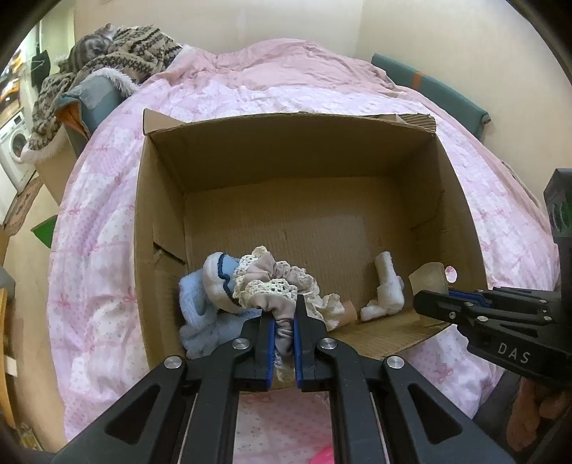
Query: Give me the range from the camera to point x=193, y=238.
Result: roughly 0.216 metres
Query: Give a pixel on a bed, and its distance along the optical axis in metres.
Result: x=322, y=92, 0.667 metres
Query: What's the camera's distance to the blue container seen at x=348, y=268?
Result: no blue container in this image
